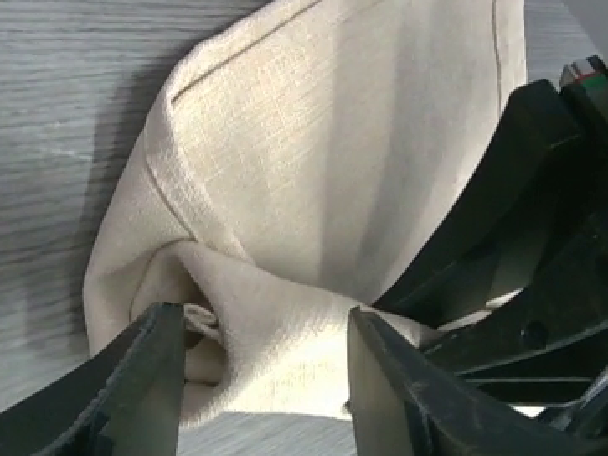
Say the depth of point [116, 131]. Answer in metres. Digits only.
0.161
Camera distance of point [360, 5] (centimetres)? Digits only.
21.4
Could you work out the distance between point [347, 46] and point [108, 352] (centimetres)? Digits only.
14.2
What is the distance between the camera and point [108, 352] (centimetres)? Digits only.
10.7
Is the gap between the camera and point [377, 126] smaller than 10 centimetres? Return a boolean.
false
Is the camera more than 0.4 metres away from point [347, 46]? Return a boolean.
false
